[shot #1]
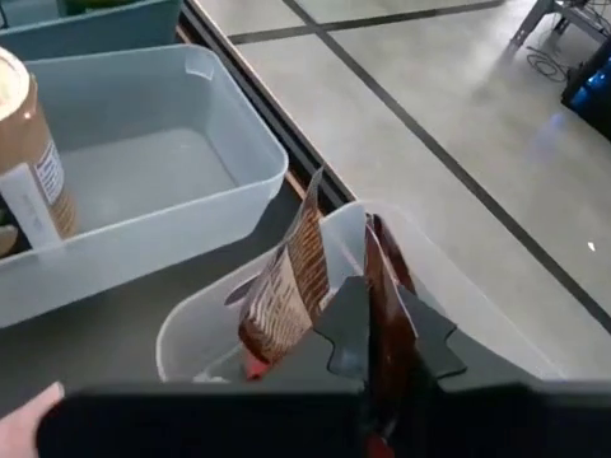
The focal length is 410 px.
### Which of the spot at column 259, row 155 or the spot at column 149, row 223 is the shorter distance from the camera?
That would be the spot at column 149, row 223.

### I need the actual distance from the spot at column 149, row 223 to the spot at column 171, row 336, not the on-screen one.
Around 6.7 centimeters, point to point.

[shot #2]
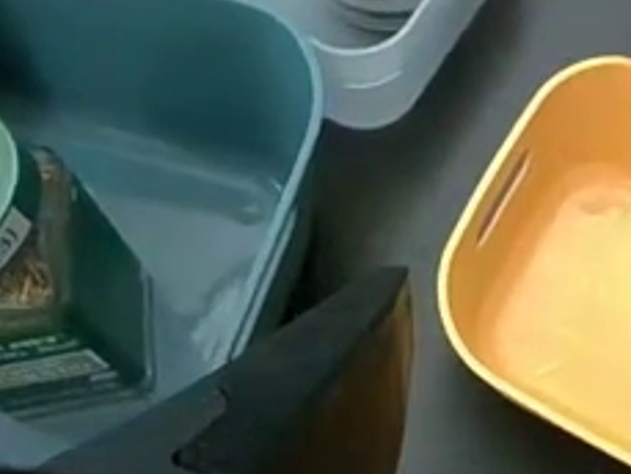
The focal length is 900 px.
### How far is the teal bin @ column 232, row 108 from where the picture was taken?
I'd estimate 29.0 centimeters.

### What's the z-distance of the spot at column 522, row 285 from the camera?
28.5 centimeters or so.

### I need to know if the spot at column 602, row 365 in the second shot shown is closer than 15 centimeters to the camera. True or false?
false

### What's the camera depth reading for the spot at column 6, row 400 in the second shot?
27.5 centimeters or so.

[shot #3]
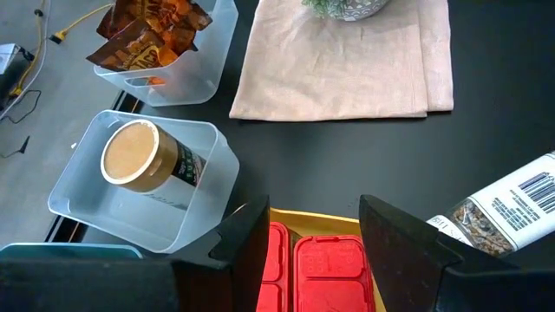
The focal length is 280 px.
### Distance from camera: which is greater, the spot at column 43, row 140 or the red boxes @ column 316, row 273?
The spot at column 43, row 140 is further.

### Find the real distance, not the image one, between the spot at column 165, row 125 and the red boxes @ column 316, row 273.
Around 23.1 centimeters, point to point.

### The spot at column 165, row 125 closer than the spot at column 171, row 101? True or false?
true

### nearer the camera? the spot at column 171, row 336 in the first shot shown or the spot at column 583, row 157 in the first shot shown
Closer: the spot at column 171, row 336 in the first shot shown

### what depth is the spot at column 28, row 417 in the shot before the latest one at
Close to 29.3 centimeters.

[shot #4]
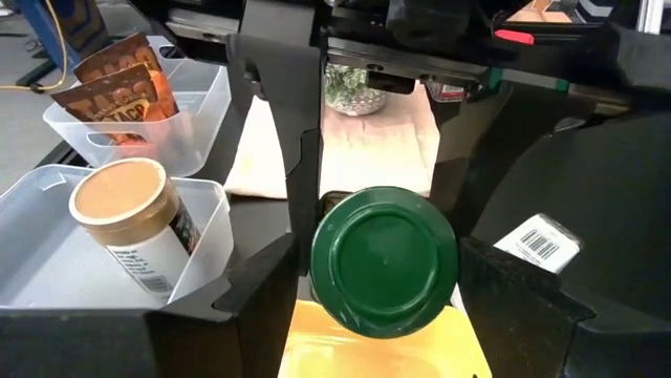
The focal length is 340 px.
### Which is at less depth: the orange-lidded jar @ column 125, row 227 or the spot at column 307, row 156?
The closer one is the spot at column 307, row 156.

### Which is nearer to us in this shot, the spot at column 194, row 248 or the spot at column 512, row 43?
The spot at column 512, row 43 is the nearer one.

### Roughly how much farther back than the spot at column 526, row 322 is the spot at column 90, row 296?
Looks like 21.8 centimeters.

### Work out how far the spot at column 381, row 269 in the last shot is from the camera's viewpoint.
Roughly 9.8 centimeters.

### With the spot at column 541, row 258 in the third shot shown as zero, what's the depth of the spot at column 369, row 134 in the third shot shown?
The gap is 8.2 centimeters.

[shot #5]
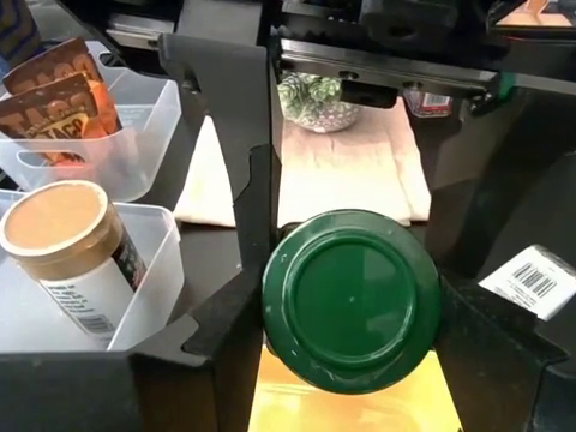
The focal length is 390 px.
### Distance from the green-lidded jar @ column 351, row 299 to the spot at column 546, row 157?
The distance is about 6.5 centimeters.

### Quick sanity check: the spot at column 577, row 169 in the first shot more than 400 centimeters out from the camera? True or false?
false

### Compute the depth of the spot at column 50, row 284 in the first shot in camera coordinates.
Looks like 20.7 centimeters.

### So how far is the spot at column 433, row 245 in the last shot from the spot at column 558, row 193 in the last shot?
Best guess: 33.3 centimeters.

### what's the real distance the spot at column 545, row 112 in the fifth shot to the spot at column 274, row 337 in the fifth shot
It comes to 8.6 centimeters.

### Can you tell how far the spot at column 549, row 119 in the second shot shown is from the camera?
25.5 centimeters, roughly.

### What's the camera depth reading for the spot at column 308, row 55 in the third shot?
It's 35.1 centimeters away.

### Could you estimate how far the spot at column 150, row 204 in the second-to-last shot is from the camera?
21.0 centimeters, roughly.

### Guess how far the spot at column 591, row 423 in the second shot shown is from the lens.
26.7 centimeters, roughly.

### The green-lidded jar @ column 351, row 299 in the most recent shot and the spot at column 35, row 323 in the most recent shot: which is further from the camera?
The spot at column 35, row 323 in the most recent shot.

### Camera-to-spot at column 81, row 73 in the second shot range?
Roughly 30.6 centimeters.

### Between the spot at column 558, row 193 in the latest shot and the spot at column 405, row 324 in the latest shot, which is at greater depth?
The farther one is the spot at column 558, row 193 in the latest shot.

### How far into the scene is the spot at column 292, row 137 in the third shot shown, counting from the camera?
I'd estimate 31.6 centimeters.

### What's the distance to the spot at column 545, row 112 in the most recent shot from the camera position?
Its depth is about 9.4 centimeters.

